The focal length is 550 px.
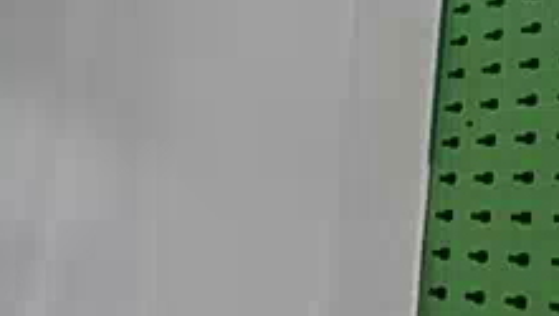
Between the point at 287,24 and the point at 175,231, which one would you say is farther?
the point at 287,24

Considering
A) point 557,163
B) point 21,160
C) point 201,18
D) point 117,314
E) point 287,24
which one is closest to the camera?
point 21,160

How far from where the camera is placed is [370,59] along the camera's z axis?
2.099ft

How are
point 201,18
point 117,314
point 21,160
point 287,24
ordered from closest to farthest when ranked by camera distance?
point 21,160 < point 117,314 < point 201,18 < point 287,24

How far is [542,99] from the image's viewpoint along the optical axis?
659 millimetres

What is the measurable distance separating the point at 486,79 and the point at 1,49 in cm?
58.4

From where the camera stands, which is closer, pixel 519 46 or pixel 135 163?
pixel 135 163

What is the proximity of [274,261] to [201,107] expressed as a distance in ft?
0.53

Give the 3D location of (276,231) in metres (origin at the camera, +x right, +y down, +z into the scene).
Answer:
(-0.002, 0.069, 0.514)

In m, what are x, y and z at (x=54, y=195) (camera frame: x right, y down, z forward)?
(-0.146, 0.025, 0.365)

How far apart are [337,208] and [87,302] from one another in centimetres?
28.5

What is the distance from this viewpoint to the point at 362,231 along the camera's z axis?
0.61 metres

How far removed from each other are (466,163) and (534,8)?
222 millimetres

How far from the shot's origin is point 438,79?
0.76 m

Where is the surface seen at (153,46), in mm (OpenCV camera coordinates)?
(-95, -85, 422)

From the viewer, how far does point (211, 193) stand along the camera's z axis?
45.9cm

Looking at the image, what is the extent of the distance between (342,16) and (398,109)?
0.15 metres

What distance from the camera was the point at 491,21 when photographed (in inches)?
28.89

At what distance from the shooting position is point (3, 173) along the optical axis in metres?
0.34

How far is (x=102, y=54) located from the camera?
392 mm

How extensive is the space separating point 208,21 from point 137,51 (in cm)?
7.6

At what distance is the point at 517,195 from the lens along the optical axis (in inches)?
25.51
